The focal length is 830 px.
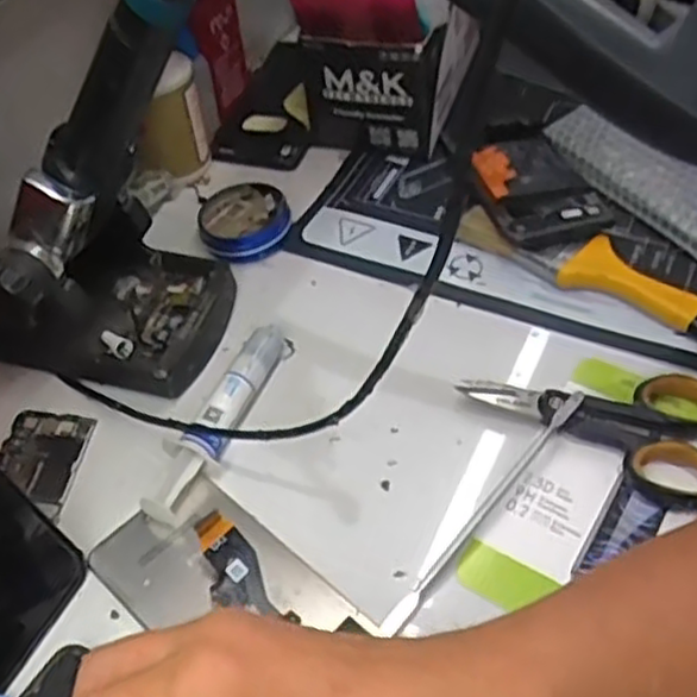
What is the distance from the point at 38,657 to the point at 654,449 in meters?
0.319

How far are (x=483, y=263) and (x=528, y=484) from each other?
0.166m

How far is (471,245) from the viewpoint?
54.9cm

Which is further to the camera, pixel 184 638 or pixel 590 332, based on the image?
pixel 590 332

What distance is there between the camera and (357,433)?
18.09 inches

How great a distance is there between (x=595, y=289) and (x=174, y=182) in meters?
0.315

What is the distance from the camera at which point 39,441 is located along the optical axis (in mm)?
467

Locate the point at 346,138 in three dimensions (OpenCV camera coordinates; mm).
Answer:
(-1, -163, 635)

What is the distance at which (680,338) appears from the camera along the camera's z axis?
48.7cm

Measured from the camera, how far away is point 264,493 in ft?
1.451

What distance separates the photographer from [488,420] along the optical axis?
1.514ft

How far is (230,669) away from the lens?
0.251 meters

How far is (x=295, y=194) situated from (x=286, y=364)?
0.559 ft

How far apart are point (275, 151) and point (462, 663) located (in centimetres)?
44.8

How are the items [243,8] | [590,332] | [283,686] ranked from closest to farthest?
1. [283,686]
2. [590,332]
3. [243,8]

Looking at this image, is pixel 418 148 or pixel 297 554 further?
pixel 418 148

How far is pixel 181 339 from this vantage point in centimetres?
48.6

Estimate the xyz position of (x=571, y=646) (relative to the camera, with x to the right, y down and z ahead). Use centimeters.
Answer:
(7.4, 9.8, 27.9)

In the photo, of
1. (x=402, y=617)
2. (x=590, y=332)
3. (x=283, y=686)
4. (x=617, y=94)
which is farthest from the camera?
(x=590, y=332)

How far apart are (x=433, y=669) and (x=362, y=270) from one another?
31.7 centimetres

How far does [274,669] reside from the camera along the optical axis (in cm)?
25.6

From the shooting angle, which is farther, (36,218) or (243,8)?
(243,8)

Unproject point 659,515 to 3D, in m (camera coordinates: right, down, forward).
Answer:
(0.155, 0.083, 0.419)
